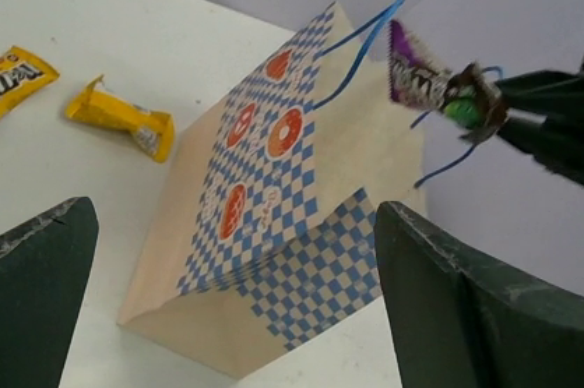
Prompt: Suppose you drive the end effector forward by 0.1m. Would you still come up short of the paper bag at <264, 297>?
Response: yes

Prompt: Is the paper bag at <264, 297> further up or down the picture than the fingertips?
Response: down

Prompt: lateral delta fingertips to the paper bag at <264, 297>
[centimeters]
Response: right: 1.6

